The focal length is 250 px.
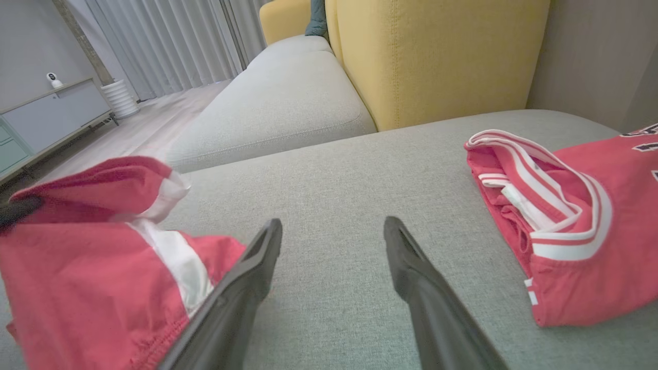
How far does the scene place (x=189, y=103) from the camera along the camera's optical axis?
2.747 m

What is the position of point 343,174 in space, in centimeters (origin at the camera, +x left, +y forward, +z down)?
(-1.9, 32.7, -4.0)

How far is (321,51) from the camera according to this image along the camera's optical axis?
1.441m

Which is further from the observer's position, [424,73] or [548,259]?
[424,73]

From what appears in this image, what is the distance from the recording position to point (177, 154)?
25.12 inches

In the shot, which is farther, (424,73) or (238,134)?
(238,134)

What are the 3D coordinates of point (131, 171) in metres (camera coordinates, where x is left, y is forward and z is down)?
(0.155, 0.195, -0.027)

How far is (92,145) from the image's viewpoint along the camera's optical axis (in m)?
2.238

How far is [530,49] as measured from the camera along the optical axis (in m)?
0.457

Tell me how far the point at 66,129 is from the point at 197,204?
277.8 cm

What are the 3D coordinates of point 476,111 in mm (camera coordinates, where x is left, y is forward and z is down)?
(-309, 523, -197)

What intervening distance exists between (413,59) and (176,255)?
0.498 metres

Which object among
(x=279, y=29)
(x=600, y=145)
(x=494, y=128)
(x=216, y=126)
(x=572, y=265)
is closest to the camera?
(x=572, y=265)

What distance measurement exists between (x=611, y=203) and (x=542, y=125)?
0.240 meters

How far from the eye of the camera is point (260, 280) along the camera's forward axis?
3.23 inches

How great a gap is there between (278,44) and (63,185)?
240.5cm

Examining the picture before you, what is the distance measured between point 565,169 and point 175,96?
396.8 centimetres

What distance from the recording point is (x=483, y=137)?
0.238m

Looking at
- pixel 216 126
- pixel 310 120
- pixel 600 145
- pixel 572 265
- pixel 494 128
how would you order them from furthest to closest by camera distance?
pixel 216 126 → pixel 310 120 → pixel 494 128 → pixel 600 145 → pixel 572 265

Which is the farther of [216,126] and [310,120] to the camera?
[216,126]

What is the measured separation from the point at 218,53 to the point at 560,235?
399.0 cm

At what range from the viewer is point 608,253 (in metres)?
0.150

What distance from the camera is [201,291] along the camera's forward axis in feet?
0.535
